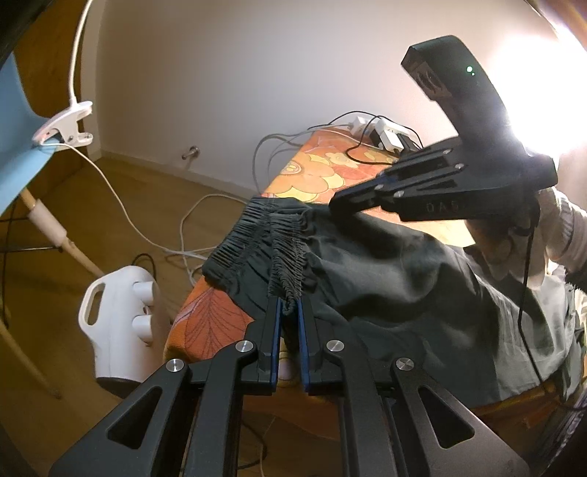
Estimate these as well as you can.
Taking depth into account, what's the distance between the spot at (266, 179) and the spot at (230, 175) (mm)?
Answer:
143
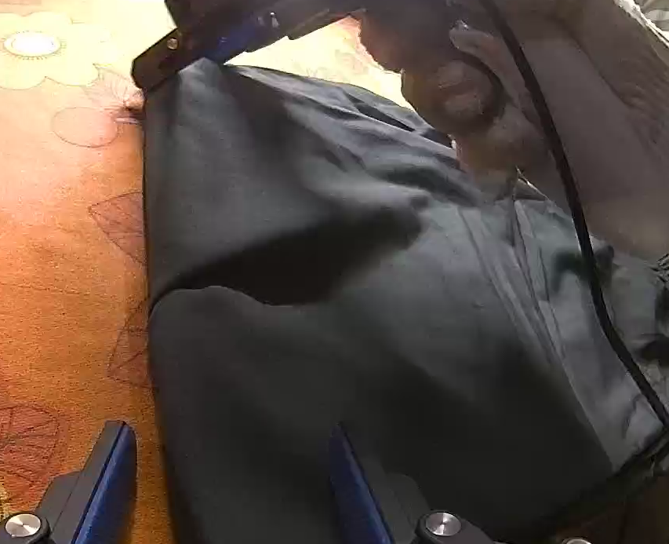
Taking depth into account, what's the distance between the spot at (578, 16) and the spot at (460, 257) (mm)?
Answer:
130
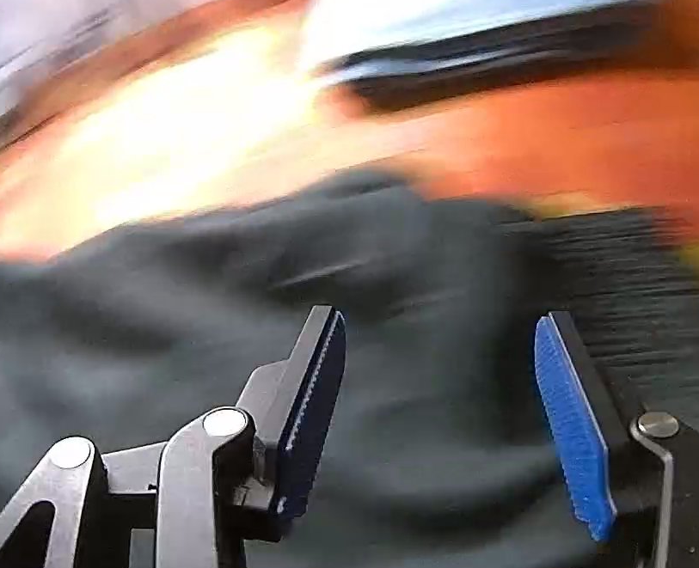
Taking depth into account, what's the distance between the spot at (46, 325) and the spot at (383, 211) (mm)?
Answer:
227
